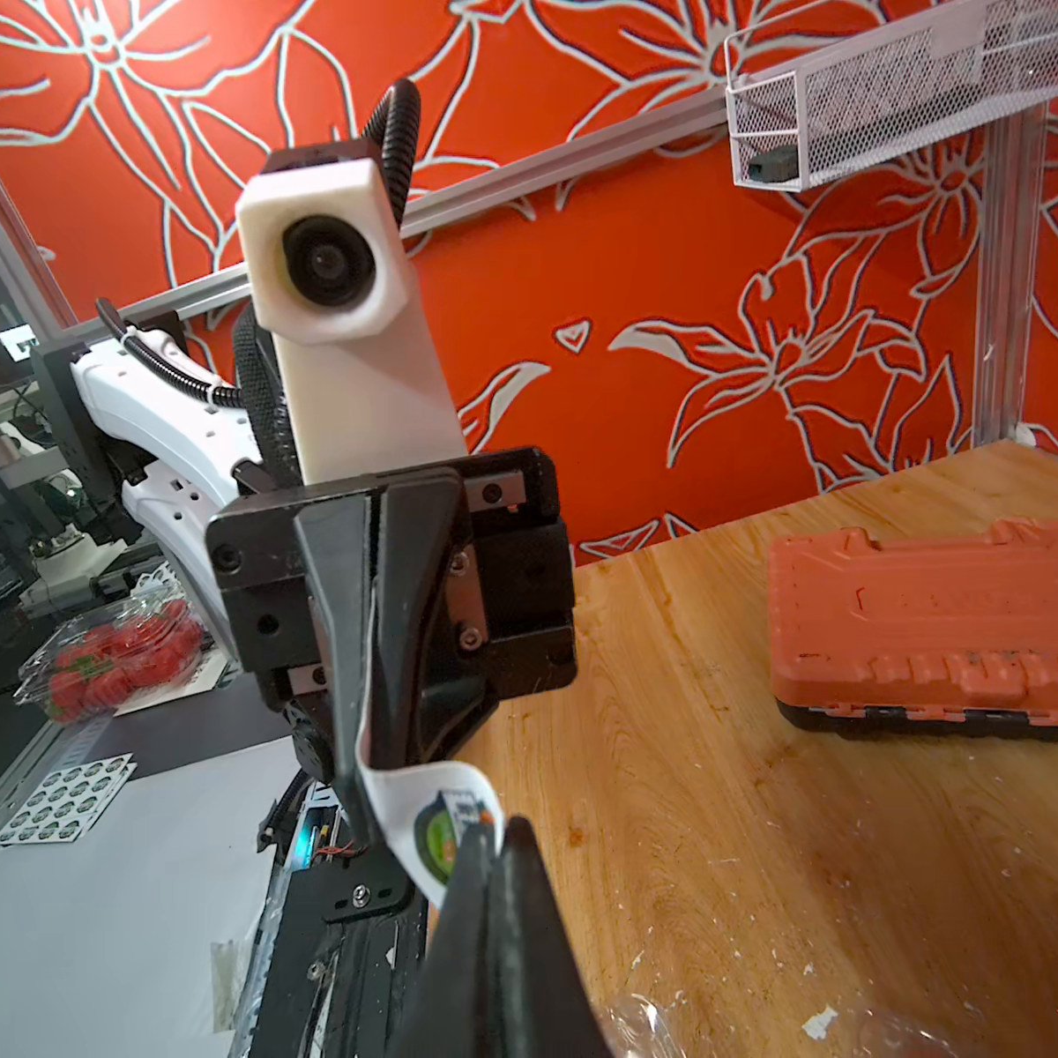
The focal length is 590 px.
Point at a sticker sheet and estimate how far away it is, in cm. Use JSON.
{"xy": [394, 793], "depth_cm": 9.9}
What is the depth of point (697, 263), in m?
0.678
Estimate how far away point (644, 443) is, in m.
0.765
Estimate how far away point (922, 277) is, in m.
0.694
